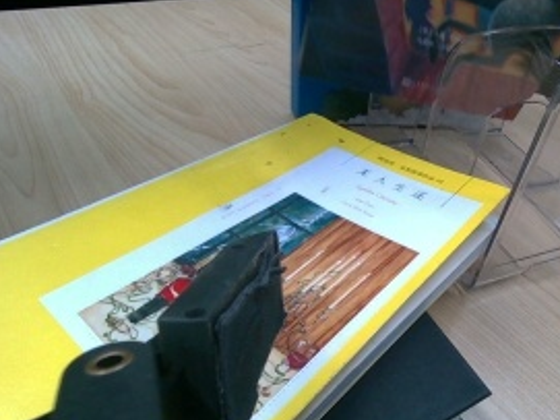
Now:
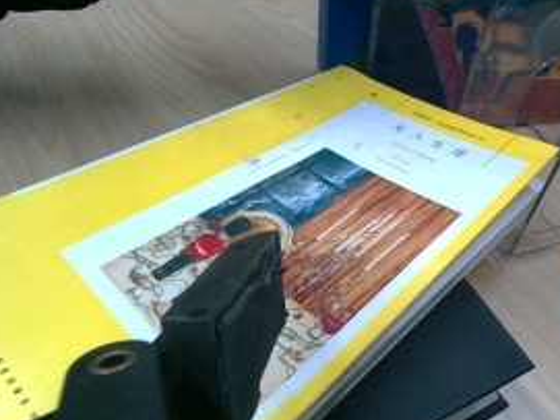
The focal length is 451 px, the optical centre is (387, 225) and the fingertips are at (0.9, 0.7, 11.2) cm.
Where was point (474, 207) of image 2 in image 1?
[431, 247]
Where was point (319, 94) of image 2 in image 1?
[290, 141]
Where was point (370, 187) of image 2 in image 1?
[336, 229]
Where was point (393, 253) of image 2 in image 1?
[356, 291]
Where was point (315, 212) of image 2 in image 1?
[284, 254]
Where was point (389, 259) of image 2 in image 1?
[352, 297]
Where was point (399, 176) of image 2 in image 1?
[363, 219]
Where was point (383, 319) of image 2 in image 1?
[346, 353]
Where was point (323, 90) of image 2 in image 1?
[293, 137]
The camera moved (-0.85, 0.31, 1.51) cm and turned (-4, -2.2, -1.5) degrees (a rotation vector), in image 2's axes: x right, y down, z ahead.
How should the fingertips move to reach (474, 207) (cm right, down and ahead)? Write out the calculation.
In image 1: (431, 247)
Lens distortion: small
Corrected for the turn = (431, 247) rotated by (4, 2.2, 1.5) degrees = (448, 217)
Shift in x = 448 - 474 = -26 px
Pixels from centre = 448 - 387 = 61 px
Depth = (focal length * move right - pixels from centre * move ahead) / shift = (451 * (-0.85) - 61 * 1.51) / (-26) = (-383.35 - 92.11) / (-26) = -475.46 / (-26) = 18.3 cm
Right of the camera = (x - centre x) * depth / focal length = (474 - 387) * 18.3 / 451 = 3.5 cm
Down from the camera = (y - centre y) * depth / focal length = (207 - 225) * 18.3 / 451 = -0.7 cm
From the fingertips = (right, down, depth) - fingertips = (3.5, -0.7, 18.3) - (0.9, 0.7, 11.2) = (2.6, -1.4, 7.1) cm
Between the fingers? no
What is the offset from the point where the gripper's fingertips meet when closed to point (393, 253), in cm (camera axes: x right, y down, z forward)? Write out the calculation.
In image 1: (356, 291)
Lens distortion: small
Corrected for the turn = (356, 291) rotated by (4, 2.2, 1.5) degrees = (372, 258)
Shift in x = 372 - 393 = -21 px
Pixels from centre = 372 - 387 = -15 px
Depth = (focal length * move right - pixels from centre * move ahead) / shift = (451 * (-0.85) - (-15) * 1.51) / (-21) = (-383.35 - (-22.65)) / (-21) = -360.7 / (-21) = 17.2 cm
Right of the camera = (x - centre x) * depth / focal length = (393 - 387) * 17.2 / 451 = 0.2 cm
Down from the camera = (y - centre y) * depth / focal length = (253 - 225) * 17.2 / 451 = 1.1 cm
From the fingertips = (right, down, depth) - fingertips = (0.2, 1.1, 17.2) - (0.9, 0.7, 11.2) = (-0.7, 0.4, 6.0) cm
Between the fingers? no
